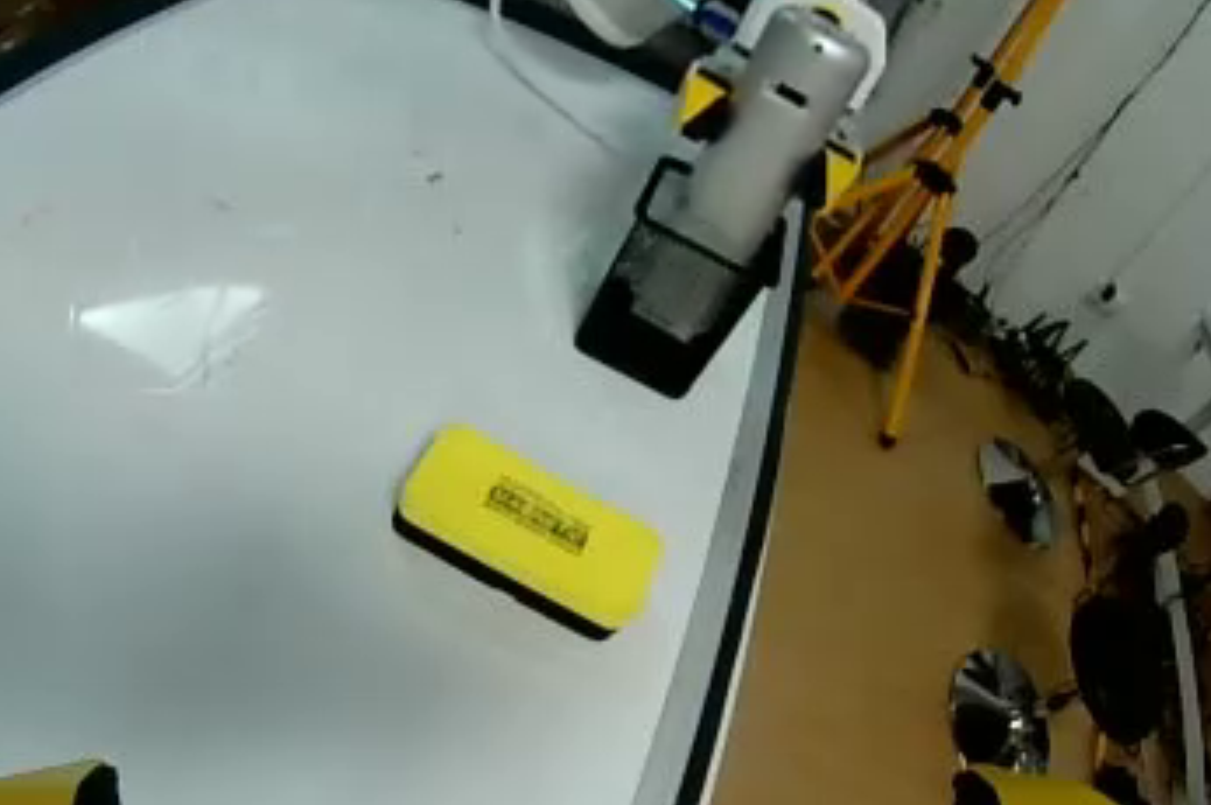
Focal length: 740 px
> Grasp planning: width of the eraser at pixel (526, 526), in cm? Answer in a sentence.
The width of the eraser at pixel (526, 526) is 5.4 centimeters.
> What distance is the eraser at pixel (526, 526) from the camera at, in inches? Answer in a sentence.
The depth of the eraser at pixel (526, 526) is 12.1 inches.
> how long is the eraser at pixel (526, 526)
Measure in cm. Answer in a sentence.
End to end, the eraser at pixel (526, 526) spans about 11.3 centimeters.
